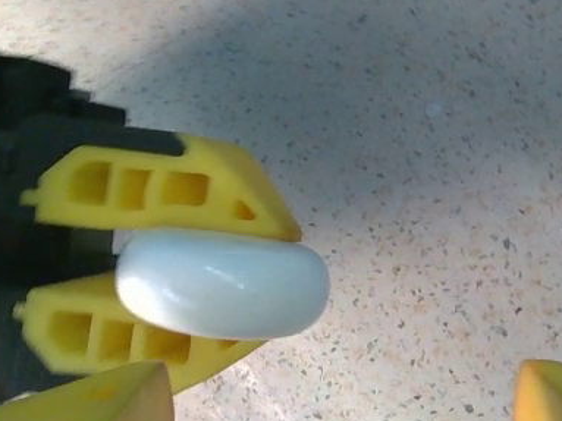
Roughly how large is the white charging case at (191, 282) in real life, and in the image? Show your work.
Real span ≈ 4.8 cm
Endpoints: (114, 273), (327, 299)
Apparent span = √((327 − 114)² + (299 − 273)²) = 215 px
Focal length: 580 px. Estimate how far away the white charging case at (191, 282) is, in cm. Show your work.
Depth = focal length × real span / apparent span = 580 × 4.8 / 215 = 12.9 cm
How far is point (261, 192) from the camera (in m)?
0.14
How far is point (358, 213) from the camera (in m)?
0.28
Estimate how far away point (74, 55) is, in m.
0.36
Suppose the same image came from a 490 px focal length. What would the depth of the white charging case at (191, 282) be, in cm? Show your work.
Depth = focal length × real span / apparent span = 490 × 4.8 / 215 = 10.9 cm
